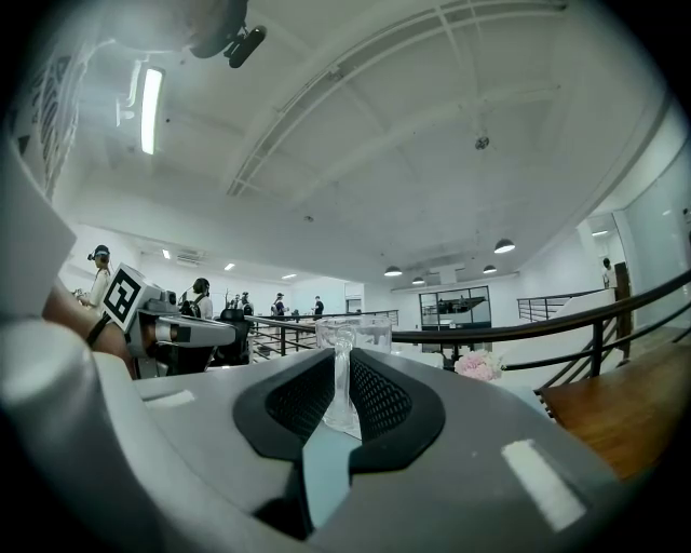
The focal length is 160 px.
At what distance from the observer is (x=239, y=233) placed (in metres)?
2.985

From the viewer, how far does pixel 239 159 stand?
198.0cm

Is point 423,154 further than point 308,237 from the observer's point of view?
No

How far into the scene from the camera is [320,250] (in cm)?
446.1

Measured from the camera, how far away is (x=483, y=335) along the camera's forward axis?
0.705 m

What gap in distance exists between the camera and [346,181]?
308.3 centimetres

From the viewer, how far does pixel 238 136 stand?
168.1 cm

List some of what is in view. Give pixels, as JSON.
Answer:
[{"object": "person", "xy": [99, 275]}]

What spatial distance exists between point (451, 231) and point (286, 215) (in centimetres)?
485.8

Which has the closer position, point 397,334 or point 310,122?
point 397,334

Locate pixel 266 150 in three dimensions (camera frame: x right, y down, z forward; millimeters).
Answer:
(-1210, -1819, 2006)

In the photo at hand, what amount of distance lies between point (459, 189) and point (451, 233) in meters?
2.025

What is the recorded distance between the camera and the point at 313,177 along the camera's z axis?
288.3cm

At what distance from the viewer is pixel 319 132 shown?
1.987 meters

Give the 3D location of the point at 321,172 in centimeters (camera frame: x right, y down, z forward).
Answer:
(-46.0, -183.4, 276.7)

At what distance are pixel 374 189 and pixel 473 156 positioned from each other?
6.785 ft

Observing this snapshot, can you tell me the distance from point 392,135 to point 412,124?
1.109ft

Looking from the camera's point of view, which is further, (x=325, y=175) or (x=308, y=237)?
(x=308, y=237)
